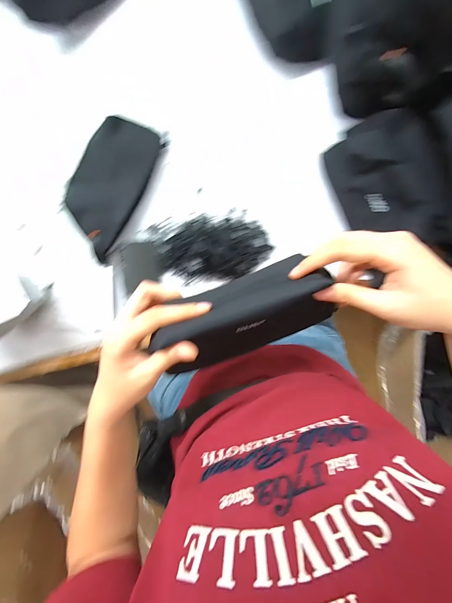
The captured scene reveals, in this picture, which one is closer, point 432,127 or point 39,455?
point 432,127

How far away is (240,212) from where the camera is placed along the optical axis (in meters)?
0.393

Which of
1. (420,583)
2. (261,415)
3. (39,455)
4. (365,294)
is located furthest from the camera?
(39,455)

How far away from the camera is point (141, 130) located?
14.73 inches

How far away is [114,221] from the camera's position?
37.6cm

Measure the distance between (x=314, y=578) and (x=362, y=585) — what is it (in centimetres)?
2.7

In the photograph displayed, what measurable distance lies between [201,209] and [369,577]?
1.334 ft

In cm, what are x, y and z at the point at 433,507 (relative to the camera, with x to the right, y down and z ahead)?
(13.1, 13.0, 16.4)

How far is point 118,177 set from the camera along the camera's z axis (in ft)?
1.215

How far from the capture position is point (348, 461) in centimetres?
20.2

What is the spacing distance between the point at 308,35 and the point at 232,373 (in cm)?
44.5

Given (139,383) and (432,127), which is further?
(432,127)

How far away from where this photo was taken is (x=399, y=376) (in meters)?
0.638

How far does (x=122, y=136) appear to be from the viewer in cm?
36.8

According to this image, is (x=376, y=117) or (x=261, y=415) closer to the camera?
(x=261, y=415)

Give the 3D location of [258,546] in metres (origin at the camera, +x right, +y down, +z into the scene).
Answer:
(0.022, 0.167, 0.177)

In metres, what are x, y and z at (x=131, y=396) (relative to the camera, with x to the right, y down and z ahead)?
(-0.084, 0.085, 0.231)

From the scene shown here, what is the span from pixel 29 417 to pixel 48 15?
0.626 meters

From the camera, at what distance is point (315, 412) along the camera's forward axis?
10.71 inches

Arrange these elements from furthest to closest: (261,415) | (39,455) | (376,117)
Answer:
(39,455) → (376,117) → (261,415)

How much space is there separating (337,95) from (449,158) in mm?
177

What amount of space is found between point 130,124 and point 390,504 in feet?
1.640

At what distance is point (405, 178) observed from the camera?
1.020 feet
